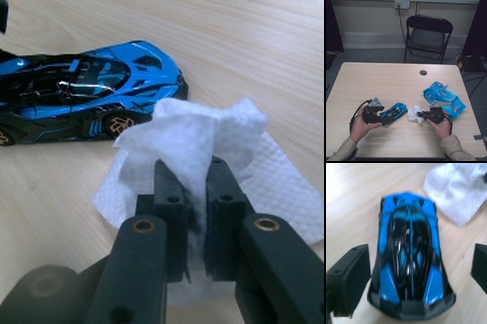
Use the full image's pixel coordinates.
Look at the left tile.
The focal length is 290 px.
<question>Camera-wise, the crumpled white wipe @ (x=195, y=135) or the car @ (x=73, y=87), which is closer?</question>
<answer>The crumpled white wipe.</answer>
<question>Depth check: which is nearer the camera, point (x=201, y=263) or point (x=42, y=259)?</question>
<answer>Point (x=201, y=263).</answer>
<question>Report the depth value at point (x=0, y=16).</question>
<answer>19.9 centimetres.</answer>
<question>Of point (x=38, y=131) and point (x=232, y=135), which has the smaller depth?</question>
<answer>Point (x=232, y=135).</answer>
